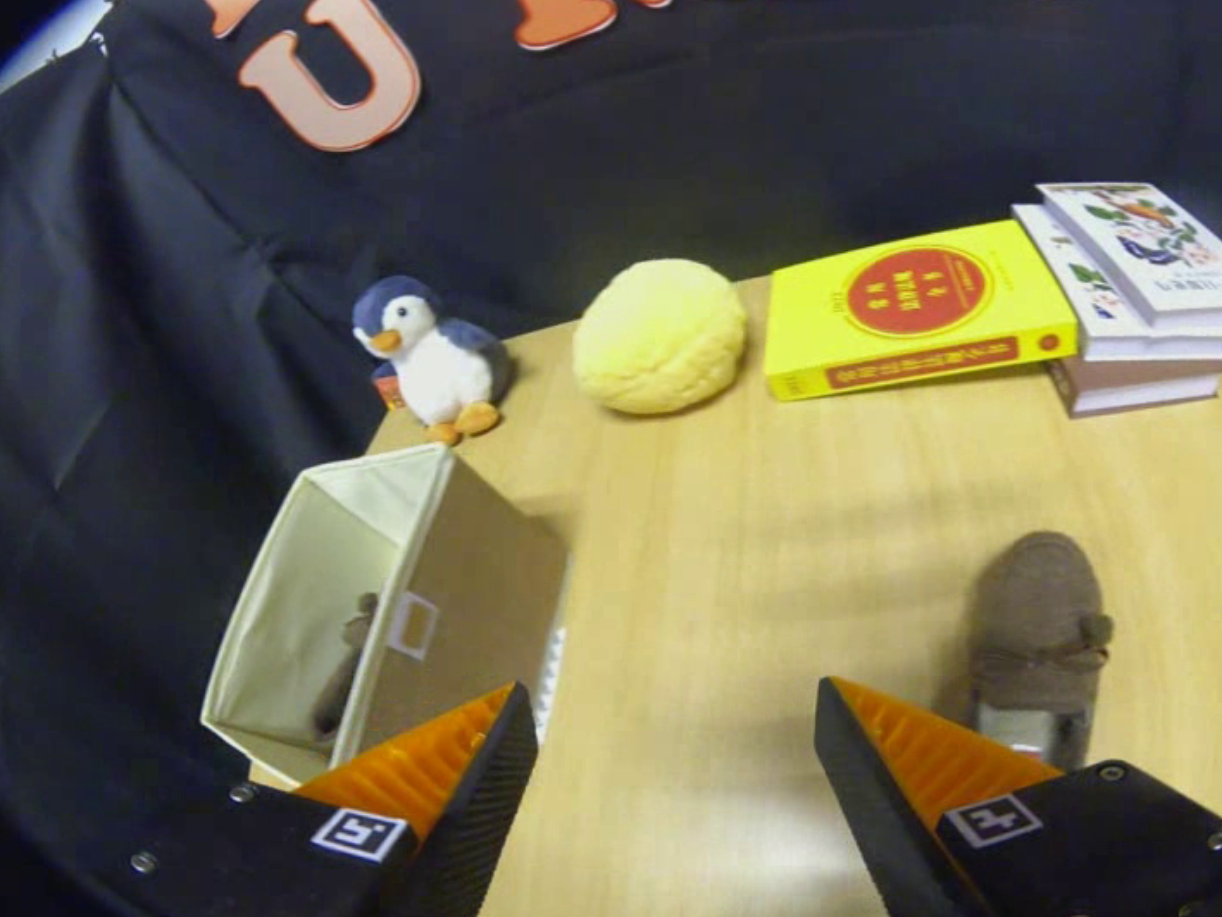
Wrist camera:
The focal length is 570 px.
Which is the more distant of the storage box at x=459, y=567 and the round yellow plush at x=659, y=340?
The round yellow plush

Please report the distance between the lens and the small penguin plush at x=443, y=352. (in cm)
57.1 cm

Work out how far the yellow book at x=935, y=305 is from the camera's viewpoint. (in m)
0.417 m

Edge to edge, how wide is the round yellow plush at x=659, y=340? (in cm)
14.9 cm

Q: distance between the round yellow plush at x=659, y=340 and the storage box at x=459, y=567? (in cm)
25.7 cm

